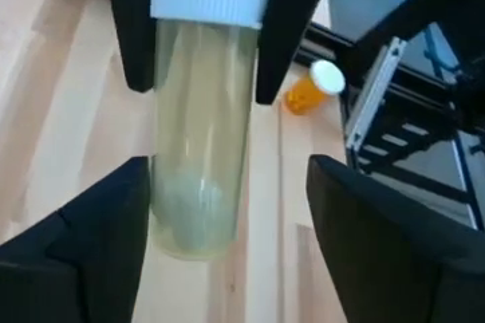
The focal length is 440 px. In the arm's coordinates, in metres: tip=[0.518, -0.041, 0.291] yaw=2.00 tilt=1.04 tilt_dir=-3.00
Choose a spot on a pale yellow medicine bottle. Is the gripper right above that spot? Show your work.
Pale yellow medicine bottle: pixel (197, 125)
Where the gripper would land: (229, 176)
Gap right in the image ≈ -0.016 m
Gap up in the image ≈ 0.003 m
Image right, in the arm's axes = (cos(yaw), sin(yaw)) = (cos(2.00), sin(2.00)) = (-0.416, 0.909)
Image up, in the arm's axes = (-sin(yaw), cos(yaw)) = (-0.909, -0.416)
Move = gap right * image right + gap up * image up = -0.016 * (-0.416, 0.909) + 0.003 * (-0.909, -0.416) = (0.004, -0.016) m
Goal = tip + move = (0.518, -0.041) + (0.004, -0.016) = (0.522, -0.057) m
Distance to move = sqrt(0.004^2 + (-0.016)^2) = 0.016 m
Lined up (within 0.02 m)? 0.016 < 0.02, so yes
